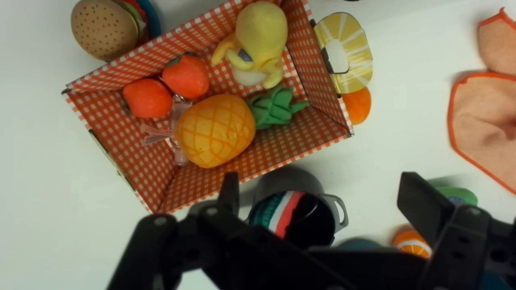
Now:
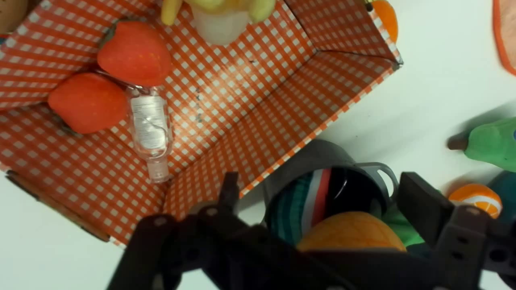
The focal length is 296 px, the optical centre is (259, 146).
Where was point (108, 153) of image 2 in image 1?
[147, 134]
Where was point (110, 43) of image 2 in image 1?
[174, 67]
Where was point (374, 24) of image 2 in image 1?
[340, 106]
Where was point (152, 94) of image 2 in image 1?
[190, 103]
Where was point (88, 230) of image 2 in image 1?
[125, 180]
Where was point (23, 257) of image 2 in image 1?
[59, 188]
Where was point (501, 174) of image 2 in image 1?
hidden
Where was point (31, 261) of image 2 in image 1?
[64, 193]
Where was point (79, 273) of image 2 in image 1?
[93, 213]
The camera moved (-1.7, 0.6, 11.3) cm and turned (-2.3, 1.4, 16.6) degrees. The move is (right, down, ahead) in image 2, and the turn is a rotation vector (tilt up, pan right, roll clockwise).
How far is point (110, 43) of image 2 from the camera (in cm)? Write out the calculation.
In image 1: (174, 67)
Lens distortion: small
Without the rotation = (174, 67) rotated by (2.3, -1.4, -16.6) degrees = (144, 83)
Disparity in y = 83 − 43 = 40 px
Pixels from centre = 83 − 146 = -63 px
Depth = (focal length × move down − pixels from centre × move ahead) ÷ disparity = (296 × 0.6 − (-63) × 11.3) ÷ 40 = (177.6 − (-711.9)) ÷ 40 = 889.5 ÷ 40 = 22.2 cm
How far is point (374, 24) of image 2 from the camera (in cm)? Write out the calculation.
In image 1: (340, 106)
Lens distortion: small
Without the rotation = (340, 106) rotated by (2.3, -1.4, -16.6) degrees = (316, 74)
Disparity in x = 316 − 374 = -58 px
Pixels from centre = 316 − 259 = 57 px
Depth = (focal length × move right − pixels from centre × move ahead) ÷ disparity = (296 × (-1.7) − 57 × 11.3) ÷ (-58) = (-503.2 − 644.1) ÷ (-58) = -1147.3 ÷ (-58) = 19.8 cm
